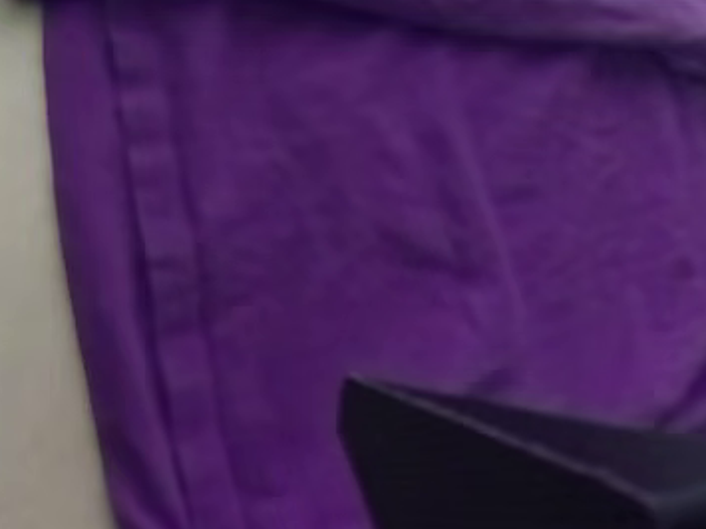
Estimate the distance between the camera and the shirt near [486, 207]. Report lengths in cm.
Its depth is about 30.0 cm.
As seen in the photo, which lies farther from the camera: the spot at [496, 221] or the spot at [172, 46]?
The spot at [496, 221], it's more distant.
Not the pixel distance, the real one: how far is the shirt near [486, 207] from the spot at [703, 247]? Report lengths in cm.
Looks like 19.7 cm.
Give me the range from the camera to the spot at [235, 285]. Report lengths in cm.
23.7 cm or so.
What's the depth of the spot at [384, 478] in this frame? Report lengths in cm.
The camera is 9.8 cm from the spot at [384, 478].
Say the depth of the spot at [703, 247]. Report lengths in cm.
About 40.1 cm from the camera.
